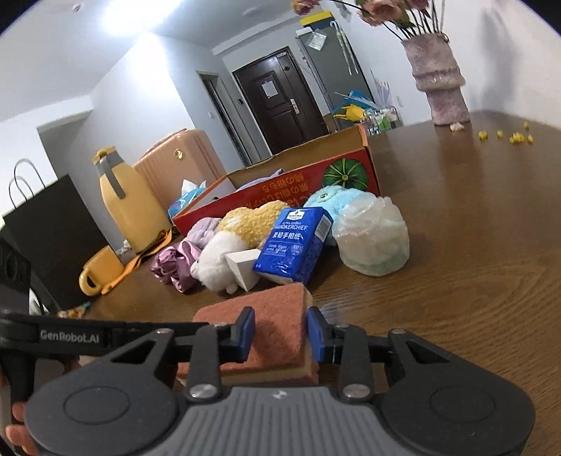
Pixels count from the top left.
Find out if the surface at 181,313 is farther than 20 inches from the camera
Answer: Nope.
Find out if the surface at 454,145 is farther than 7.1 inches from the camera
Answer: Yep.
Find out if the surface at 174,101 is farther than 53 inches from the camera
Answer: Yep.
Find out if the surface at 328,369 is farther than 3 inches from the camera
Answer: Yep.
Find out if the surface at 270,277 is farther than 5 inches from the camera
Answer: Yep.
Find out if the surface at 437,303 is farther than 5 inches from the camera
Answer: Yep.
